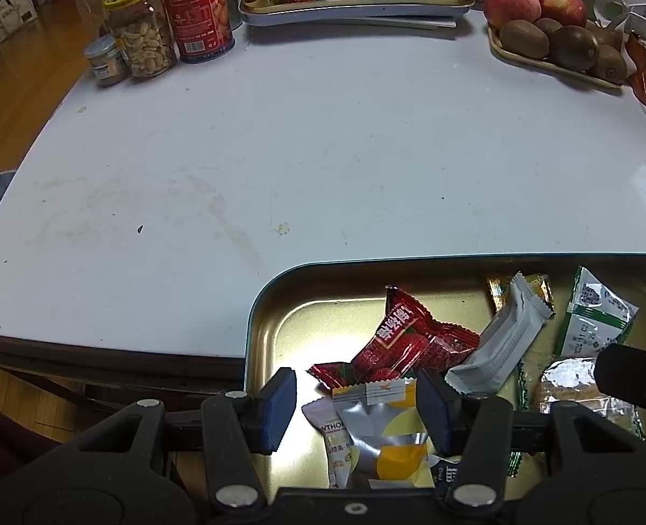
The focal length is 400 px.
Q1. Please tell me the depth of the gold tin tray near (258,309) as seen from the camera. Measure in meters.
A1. 0.229 meters

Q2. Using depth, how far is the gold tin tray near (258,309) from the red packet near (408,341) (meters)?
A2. 0.087 meters

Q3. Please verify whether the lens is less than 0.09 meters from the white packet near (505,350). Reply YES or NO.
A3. NO

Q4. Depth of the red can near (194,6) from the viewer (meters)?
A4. 0.382 meters

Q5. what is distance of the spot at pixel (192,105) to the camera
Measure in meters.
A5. 0.397 meters

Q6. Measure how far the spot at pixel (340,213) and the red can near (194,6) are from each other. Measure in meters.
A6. 0.317 meters

